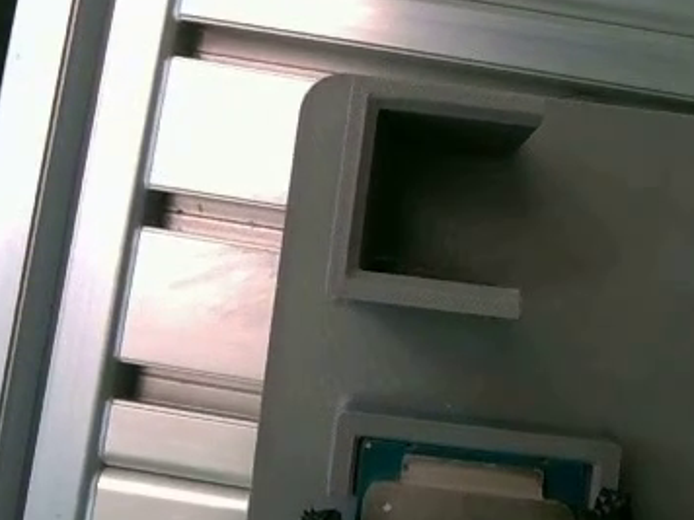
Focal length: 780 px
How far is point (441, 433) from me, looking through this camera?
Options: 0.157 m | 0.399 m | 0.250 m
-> 0.157 m
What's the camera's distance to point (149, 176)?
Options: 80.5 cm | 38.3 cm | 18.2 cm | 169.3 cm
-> 18.2 cm
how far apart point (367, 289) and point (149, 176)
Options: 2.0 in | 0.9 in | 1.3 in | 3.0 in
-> 3.0 in
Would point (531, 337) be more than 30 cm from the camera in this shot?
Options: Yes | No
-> No
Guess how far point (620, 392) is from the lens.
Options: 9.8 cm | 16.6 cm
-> 16.6 cm
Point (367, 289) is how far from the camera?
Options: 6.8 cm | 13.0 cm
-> 13.0 cm
